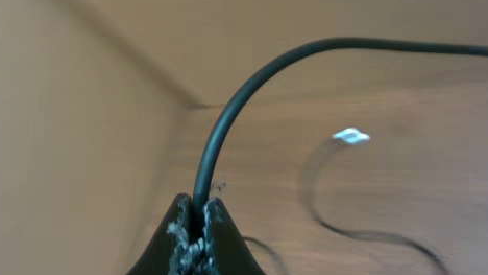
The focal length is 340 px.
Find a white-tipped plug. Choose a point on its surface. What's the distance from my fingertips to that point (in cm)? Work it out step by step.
Where the fingertips would meet: at (200, 211), depth ≈ 9.5 cm
White-tipped plug: at (351, 136), depth ≈ 53.2 cm
Ahead = object depth − fingertip depth = 53.2 − 9.5 = 43.7 cm
Right of the fingertips ≈ 23.4 cm
Down from the fingertips ≈ 3.7 cm
Total distance = √(ahead² + right² + down²) = √(43.7² + 23.4² + 3.7²) = 49.7 cm
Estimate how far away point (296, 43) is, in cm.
52.8
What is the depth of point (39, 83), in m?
0.599
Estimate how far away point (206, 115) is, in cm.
81.1
